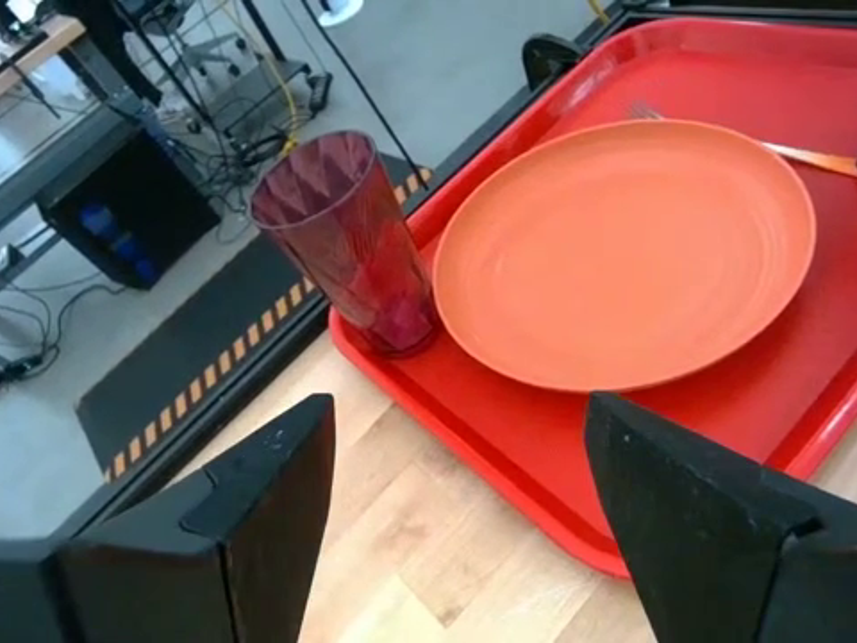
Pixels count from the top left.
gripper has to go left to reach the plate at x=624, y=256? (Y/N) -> N.
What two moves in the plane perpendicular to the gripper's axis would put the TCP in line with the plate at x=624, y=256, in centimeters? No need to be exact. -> 15 centimeters right and 4 centimeters down.
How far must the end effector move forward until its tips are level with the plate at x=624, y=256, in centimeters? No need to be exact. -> 32 centimeters.
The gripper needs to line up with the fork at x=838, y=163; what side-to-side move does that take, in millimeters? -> 289 millimeters right.
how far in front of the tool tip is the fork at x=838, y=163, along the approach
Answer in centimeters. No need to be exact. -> 32 centimeters.
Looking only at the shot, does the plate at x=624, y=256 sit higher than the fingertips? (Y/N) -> Y.
